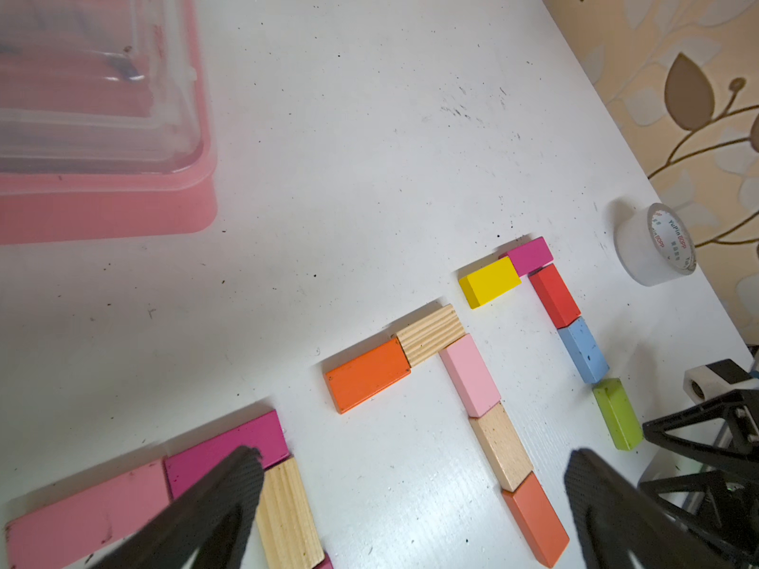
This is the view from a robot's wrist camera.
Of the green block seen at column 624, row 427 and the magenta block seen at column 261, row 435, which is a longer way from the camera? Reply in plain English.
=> The green block, I'd say.
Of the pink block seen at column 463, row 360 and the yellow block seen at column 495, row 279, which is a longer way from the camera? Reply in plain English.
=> The yellow block, I'd say.
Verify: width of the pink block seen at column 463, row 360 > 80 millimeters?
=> No.
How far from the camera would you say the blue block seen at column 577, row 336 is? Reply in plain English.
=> 335 millimeters, roughly.
